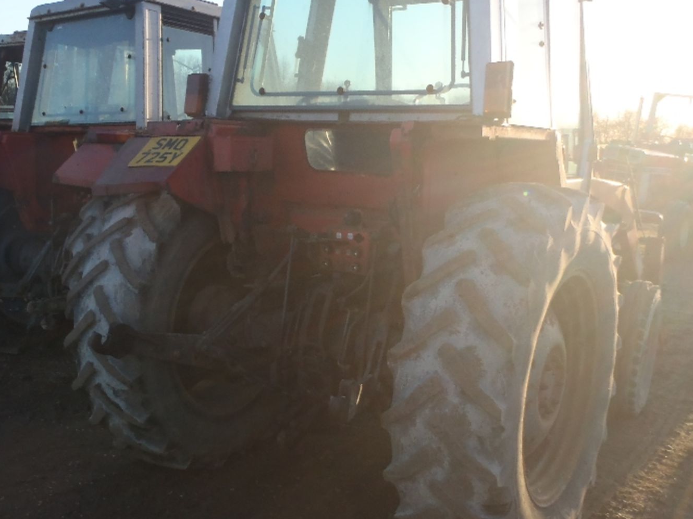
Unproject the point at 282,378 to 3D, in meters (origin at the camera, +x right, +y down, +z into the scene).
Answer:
(-0.25, 0.47, 3.06)

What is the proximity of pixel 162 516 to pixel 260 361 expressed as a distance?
0.83 meters

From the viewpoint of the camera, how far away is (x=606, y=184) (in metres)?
4.57

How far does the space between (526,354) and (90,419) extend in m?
1.80

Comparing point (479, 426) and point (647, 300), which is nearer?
point (479, 426)

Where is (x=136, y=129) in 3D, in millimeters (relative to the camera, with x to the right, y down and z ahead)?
(-1453, -901, 5264)

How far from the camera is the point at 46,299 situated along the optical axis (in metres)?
4.45

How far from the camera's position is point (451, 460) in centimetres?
236

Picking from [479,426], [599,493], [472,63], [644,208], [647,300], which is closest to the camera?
[479,426]

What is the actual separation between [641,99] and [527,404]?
1330 cm

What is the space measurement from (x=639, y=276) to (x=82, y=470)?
11.1ft

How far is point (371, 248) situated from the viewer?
9.97ft

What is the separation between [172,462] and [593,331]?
1839 mm

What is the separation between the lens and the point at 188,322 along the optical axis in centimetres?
324

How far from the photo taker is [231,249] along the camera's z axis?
335cm

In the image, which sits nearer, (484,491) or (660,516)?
(484,491)

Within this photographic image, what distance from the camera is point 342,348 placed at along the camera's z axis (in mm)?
3045

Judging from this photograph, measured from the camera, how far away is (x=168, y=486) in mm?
3466

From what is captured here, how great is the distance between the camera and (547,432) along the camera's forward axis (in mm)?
3149

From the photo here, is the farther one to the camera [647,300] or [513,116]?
[647,300]

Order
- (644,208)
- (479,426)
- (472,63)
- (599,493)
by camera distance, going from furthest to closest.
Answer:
1. (644,208)
2. (599,493)
3. (472,63)
4. (479,426)

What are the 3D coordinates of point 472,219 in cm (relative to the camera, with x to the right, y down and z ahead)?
(40, -13, 249)

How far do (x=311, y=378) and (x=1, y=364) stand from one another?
3.24 metres
